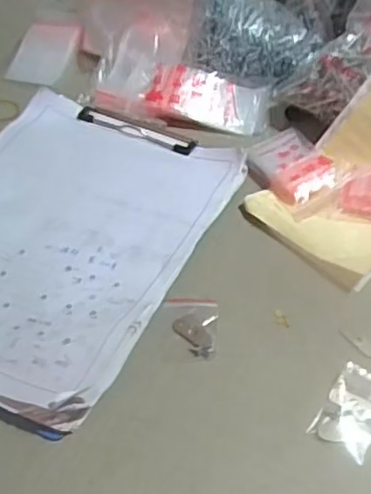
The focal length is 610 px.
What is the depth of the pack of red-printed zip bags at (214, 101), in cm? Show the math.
Edge pixels: (149, 85), (268, 116)
Actual size: about 11.6 cm
Size in pixels = sqrt((268 - 149)^2 + (116 - 85)^2) = 123 px
Depth = focal length * actual size / size in pixels = 610 * 11.6 / 123 = 57.5 cm
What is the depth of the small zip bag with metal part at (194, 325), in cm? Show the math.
Edge pixels: (195, 299), (195, 357)
Actual size: about 4.1 cm
Size in pixels = 357 - 299 = 58 px
Depth = focal length * actual size / size in pixels = 610 * 4.1 / 58 = 43.1 cm
